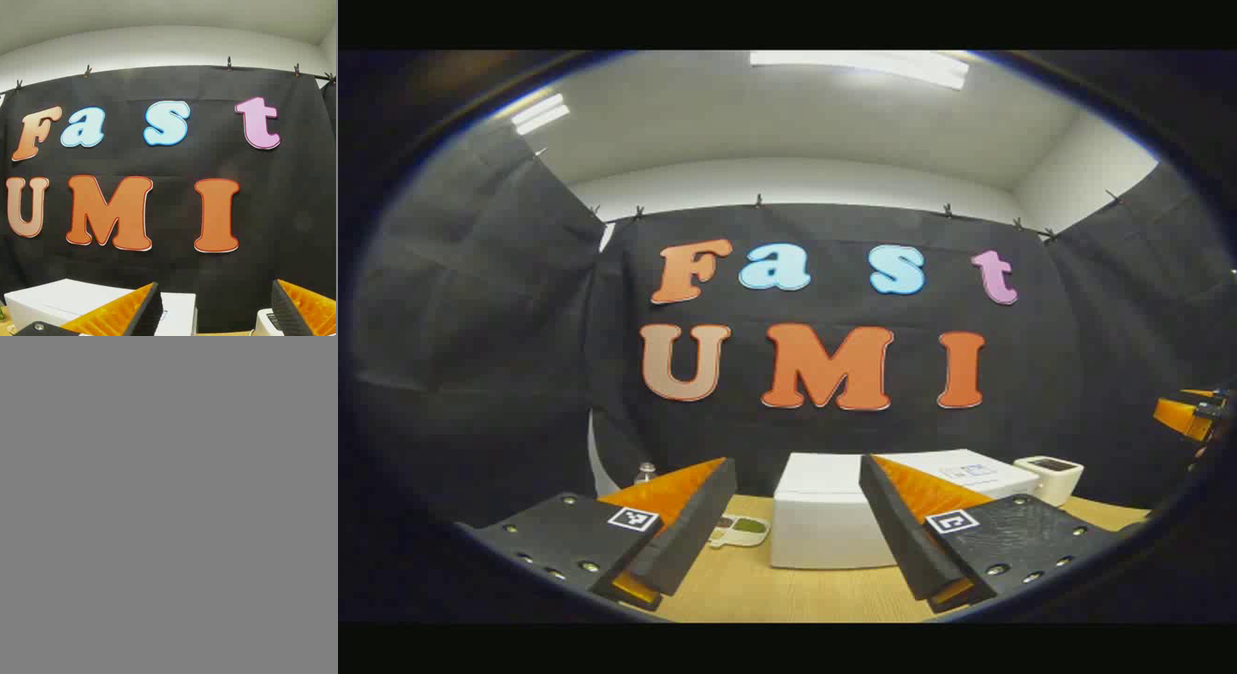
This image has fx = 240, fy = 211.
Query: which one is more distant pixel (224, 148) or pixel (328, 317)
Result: pixel (224, 148)
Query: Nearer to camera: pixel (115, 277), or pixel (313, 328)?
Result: pixel (313, 328)
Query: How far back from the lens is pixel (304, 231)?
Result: 70.1 centimeters
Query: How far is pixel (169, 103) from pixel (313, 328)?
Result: 97.0 centimeters
